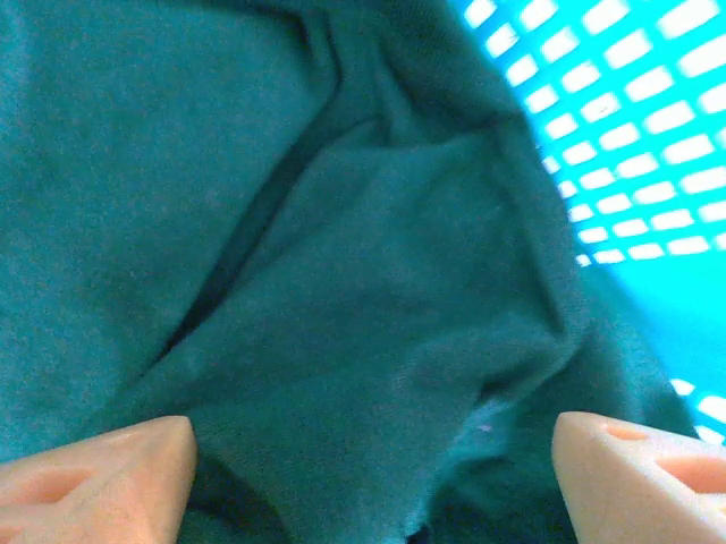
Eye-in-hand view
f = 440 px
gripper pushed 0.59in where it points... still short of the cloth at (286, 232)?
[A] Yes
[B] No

[A] Yes

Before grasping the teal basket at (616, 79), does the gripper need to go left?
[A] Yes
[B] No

[B] No

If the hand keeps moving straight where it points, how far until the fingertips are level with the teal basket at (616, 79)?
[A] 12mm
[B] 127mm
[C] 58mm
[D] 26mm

[C] 58mm

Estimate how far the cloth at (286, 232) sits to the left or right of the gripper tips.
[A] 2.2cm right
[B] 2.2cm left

[B] 2.2cm left

